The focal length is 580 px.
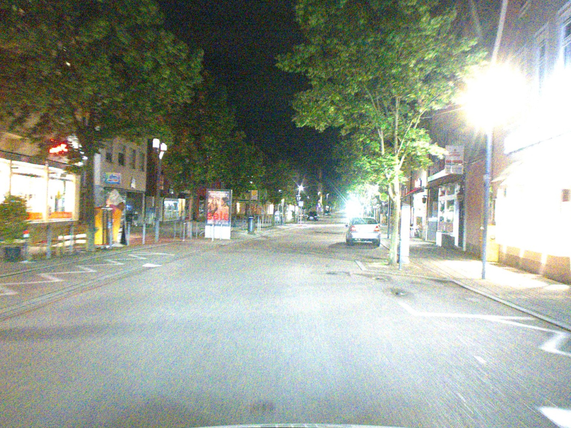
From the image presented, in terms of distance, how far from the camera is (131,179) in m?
41.6

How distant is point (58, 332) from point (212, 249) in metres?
17.2

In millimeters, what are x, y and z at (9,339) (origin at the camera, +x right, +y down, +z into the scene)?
(-3188, 1386, 6622)

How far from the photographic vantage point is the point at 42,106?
15.1 metres

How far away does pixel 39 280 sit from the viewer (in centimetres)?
1179

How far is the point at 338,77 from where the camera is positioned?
1626cm

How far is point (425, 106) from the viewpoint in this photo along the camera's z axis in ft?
54.2

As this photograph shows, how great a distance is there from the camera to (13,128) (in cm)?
2084

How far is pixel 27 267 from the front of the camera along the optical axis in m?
13.8

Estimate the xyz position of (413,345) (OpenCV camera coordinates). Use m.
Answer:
(1.54, 1.51, 6.99)

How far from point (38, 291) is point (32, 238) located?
5396 mm

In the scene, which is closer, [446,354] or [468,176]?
[446,354]

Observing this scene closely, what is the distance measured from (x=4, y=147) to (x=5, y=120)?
4598 mm

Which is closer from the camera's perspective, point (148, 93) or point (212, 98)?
point (148, 93)

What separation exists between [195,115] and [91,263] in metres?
15.7

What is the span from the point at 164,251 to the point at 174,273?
6.86 metres

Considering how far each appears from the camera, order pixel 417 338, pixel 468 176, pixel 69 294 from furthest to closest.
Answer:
pixel 468 176, pixel 69 294, pixel 417 338

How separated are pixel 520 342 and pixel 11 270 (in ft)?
35.9

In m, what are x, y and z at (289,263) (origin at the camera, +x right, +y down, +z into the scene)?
(0.13, 1.47, 17.93)

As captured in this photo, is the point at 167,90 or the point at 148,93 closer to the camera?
the point at 167,90

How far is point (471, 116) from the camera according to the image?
86.8 ft

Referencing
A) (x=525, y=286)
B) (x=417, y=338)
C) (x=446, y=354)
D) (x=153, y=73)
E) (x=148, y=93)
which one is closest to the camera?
(x=446, y=354)

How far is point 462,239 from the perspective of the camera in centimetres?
2841
